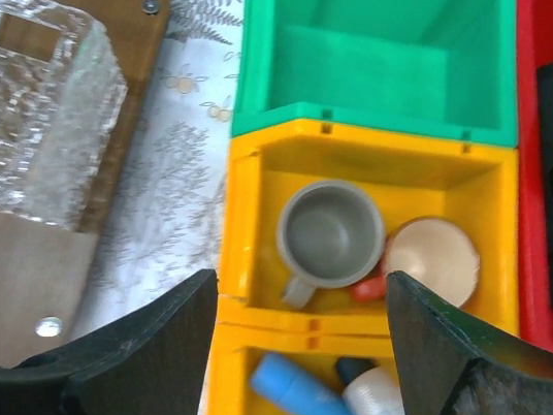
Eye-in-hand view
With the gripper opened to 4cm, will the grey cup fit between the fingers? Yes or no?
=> no
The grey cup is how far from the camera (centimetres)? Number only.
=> 30.1
